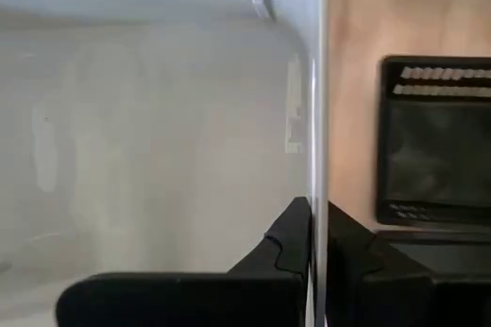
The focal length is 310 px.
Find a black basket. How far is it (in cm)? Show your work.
Position in the image: (482, 118)
Endpoints: (481, 224), (485, 58)
Span in the image = √((485 − 481)² + (224 − 58)²) = 166 px
Actual span ≈ 12.2 cm
Distance from the camera = focal length × actual span / span in the image = 310 × 12.2 / 166 = 22.8 cm
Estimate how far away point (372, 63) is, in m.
0.26
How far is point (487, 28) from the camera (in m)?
0.25
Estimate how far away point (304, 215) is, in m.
0.09
